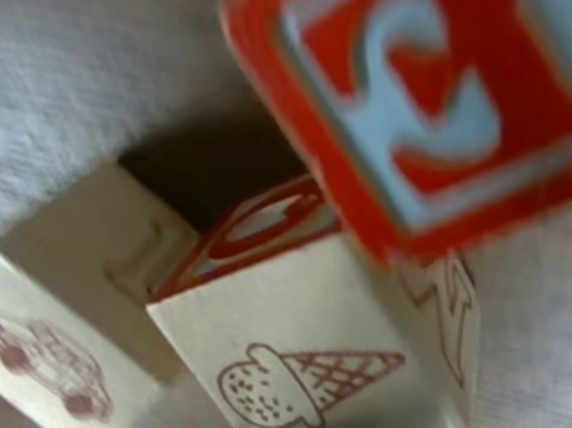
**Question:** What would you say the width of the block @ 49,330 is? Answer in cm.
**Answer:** About 3.0 centimetres.

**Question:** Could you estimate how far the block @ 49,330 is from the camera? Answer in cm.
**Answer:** About 7.8 centimetres.

